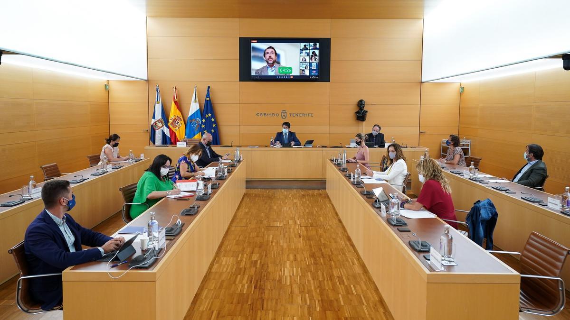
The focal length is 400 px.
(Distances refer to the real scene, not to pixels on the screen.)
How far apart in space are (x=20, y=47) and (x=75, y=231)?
14.8 ft

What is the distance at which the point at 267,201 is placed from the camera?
841 cm

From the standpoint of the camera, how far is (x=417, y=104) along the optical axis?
10992mm

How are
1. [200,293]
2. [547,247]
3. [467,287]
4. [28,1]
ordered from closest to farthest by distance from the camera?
[467,287]
[547,247]
[200,293]
[28,1]

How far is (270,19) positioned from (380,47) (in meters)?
3.00

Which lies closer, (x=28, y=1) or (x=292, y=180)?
(x=28, y=1)

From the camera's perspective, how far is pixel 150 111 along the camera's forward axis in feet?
36.3

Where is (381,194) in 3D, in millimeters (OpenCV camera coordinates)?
(1070, 384, 4457)

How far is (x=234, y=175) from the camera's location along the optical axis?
710 centimetres

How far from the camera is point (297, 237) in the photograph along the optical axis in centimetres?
598

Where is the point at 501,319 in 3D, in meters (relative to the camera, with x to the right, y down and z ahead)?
(1.37, 1.01, 2.56)

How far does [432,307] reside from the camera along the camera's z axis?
2564mm

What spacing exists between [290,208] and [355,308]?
13.2ft

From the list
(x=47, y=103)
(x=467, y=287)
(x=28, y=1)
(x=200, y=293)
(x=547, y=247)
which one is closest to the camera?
(x=467, y=287)

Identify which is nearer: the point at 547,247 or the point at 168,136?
the point at 547,247

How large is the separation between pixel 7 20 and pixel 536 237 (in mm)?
7057

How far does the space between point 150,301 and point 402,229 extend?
6.99ft

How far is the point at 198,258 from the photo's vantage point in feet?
13.2

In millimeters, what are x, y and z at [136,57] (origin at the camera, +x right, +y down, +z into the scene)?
(-3804, -2633, 10289)

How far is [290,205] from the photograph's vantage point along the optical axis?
8.00 metres

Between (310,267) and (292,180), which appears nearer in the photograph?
(310,267)

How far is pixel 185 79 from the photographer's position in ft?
35.6

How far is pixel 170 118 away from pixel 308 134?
3731 millimetres
